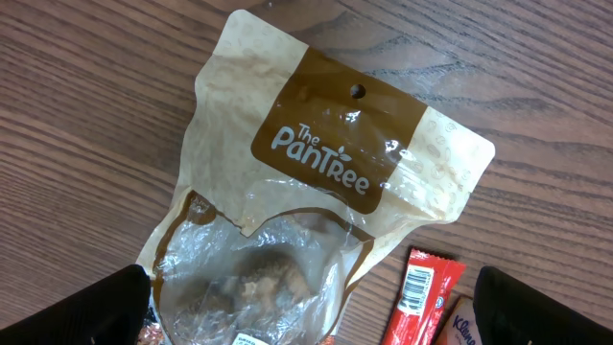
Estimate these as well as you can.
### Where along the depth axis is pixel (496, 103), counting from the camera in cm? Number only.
16.7

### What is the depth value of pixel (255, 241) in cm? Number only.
17.9

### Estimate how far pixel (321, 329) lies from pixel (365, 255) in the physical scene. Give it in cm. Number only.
5.1

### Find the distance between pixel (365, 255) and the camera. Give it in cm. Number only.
19.0

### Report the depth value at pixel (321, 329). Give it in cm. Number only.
18.5

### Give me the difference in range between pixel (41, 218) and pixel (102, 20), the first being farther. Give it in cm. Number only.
3.6

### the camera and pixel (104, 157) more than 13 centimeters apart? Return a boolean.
True

